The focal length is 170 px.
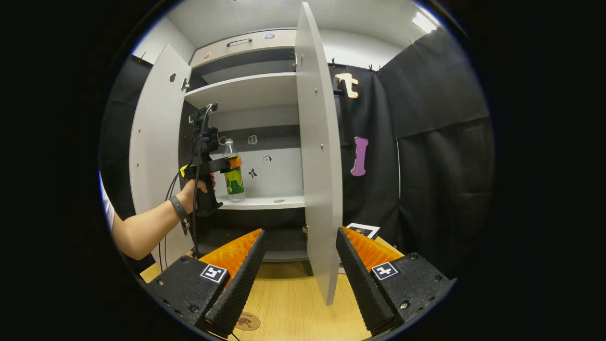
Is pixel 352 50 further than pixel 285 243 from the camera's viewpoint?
Yes

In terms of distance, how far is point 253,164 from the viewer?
0.728 metres

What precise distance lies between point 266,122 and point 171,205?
1.869 feet

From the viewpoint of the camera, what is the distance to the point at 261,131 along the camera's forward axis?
0.719 meters

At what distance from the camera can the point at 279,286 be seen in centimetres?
45.7

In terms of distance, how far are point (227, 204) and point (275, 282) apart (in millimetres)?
381

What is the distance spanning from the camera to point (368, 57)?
1118 mm

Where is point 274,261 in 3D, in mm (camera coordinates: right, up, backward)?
(-97, -366, -495)

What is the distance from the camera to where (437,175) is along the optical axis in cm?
81.9

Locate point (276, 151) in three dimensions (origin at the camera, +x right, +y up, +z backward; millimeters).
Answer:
(-117, 94, -723)

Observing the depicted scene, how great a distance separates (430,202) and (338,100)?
1026 millimetres

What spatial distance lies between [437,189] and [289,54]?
119.4cm

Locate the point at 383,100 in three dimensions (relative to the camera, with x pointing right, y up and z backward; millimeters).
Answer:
(656, 633, -1108)

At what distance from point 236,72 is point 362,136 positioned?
881 millimetres

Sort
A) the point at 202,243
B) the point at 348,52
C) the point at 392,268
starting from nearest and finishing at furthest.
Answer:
the point at 392,268, the point at 202,243, the point at 348,52

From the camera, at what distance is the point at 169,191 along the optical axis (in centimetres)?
43.4

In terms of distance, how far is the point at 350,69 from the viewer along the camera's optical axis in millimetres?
1027

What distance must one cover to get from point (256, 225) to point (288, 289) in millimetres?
444

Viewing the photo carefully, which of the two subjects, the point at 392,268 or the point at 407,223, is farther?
the point at 407,223

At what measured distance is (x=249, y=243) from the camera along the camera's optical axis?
0.386 ft

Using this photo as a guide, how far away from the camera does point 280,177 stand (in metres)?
0.729

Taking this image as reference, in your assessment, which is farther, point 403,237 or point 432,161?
point 403,237

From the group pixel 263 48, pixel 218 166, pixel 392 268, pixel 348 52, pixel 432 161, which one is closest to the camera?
pixel 392 268
